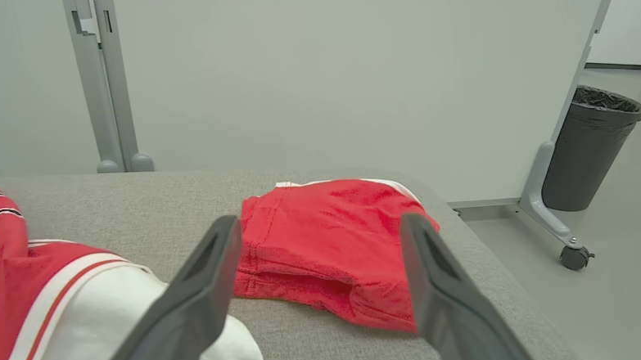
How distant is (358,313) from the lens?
0.260 m

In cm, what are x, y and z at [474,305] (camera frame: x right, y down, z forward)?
(2.9, 2.4, 7.6)

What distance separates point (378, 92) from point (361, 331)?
61.8 centimetres

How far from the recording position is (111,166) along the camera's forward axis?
2.457ft

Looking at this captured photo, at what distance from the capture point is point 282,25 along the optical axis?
71.0cm

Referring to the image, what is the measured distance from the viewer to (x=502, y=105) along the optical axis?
35.57 inches

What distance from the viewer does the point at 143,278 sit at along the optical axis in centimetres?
21.9

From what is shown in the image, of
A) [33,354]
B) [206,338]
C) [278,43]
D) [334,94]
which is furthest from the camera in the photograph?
[334,94]

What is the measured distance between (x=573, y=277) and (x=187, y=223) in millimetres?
906

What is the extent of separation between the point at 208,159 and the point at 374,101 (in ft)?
1.157

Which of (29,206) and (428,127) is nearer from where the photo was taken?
(29,206)

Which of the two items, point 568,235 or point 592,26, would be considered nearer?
point 592,26

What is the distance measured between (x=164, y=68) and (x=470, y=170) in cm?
70.8

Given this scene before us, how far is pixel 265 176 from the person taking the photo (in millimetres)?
465

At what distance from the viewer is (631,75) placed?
2723 mm

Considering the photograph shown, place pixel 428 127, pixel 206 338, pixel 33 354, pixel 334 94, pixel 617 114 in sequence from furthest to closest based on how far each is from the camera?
1. pixel 617 114
2. pixel 428 127
3. pixel 334 94
4. pixel 33 354
5. pixel 206 338

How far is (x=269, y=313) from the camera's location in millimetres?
275

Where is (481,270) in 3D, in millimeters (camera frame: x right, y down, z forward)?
(141, 79, 354)

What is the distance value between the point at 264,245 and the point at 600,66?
11.061 feet

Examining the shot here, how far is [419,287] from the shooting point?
0.088 metres

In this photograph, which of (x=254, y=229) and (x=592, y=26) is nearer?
(x=254, y=229)

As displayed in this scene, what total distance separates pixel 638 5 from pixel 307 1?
9.964ft

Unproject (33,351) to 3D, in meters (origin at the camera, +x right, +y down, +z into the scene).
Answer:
(-0.147, 0.088, 0.196)
